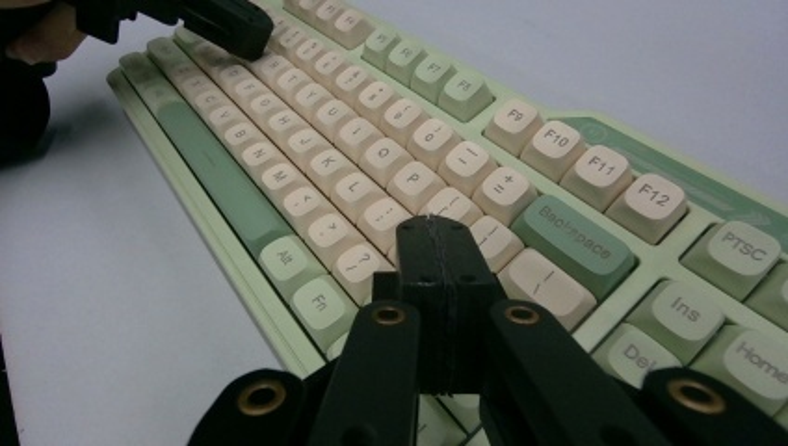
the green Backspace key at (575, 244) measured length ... 0.036 metres.
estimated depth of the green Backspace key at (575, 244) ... 0.126 metres.
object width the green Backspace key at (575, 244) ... 0.017 metres.
